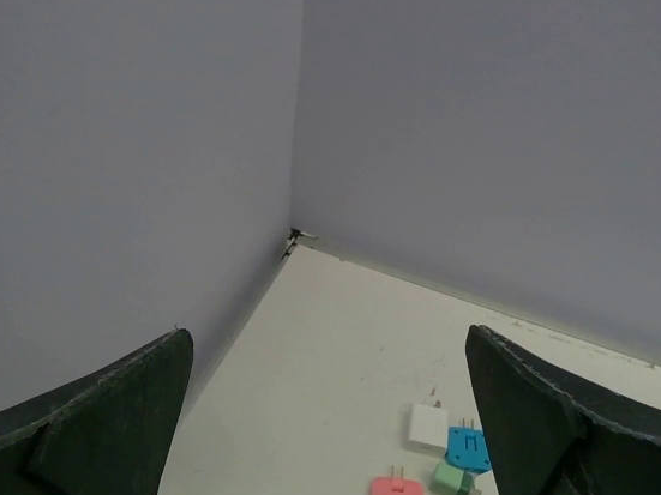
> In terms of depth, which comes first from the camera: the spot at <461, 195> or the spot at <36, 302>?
The spot at <36, 302>.
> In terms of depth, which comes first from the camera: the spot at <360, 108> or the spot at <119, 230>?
The spot at <119, 230>.
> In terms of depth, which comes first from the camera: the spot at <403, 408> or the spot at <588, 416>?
The spot at <588, 416>.
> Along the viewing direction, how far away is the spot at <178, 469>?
582 millimeters.
